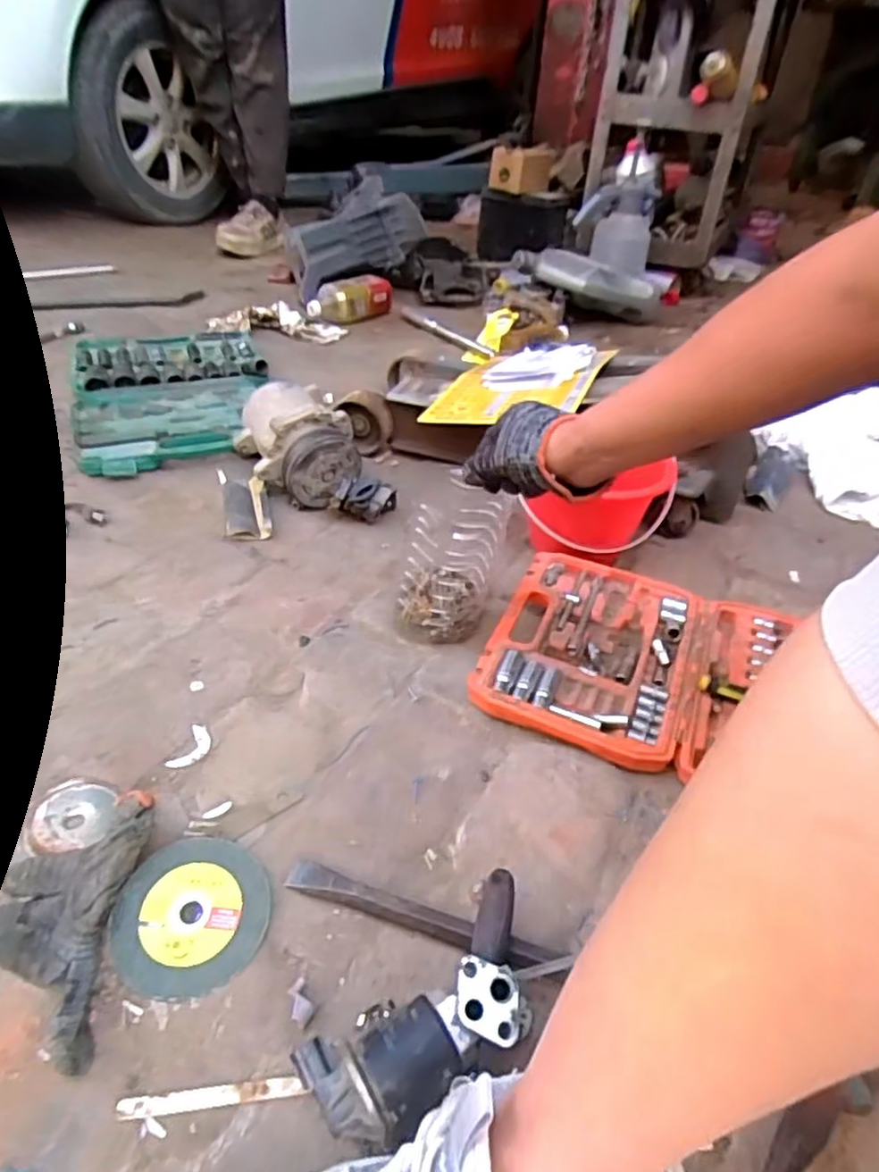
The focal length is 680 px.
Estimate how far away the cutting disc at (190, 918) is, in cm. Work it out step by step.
Edge pixels: (110, 919), (271, 918)
Physical size ≈ 11.1 cm
Apparent size = sqrt((271 - 110)^2 + (919 - 918)^2) = 161 px
Depth = focal length * physical size / apparent size = 680 * 11.1 / 161 = 46.9 cm
